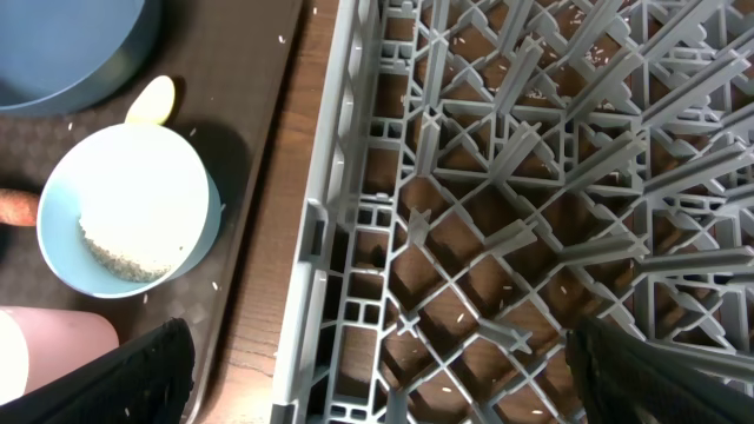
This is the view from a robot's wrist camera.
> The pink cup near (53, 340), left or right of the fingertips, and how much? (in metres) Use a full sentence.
To be in line with the pink cup near (53, 340), the fingertips should slide 0.187 metres left.
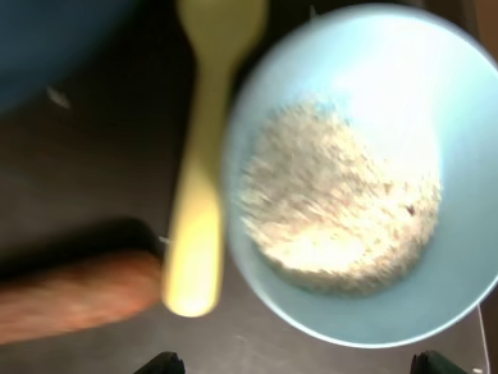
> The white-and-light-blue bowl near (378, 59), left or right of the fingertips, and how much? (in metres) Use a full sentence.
To be in line with the white-and-light-blue bowl near (378, 59), the fingertips should slide 0.033 metres right.
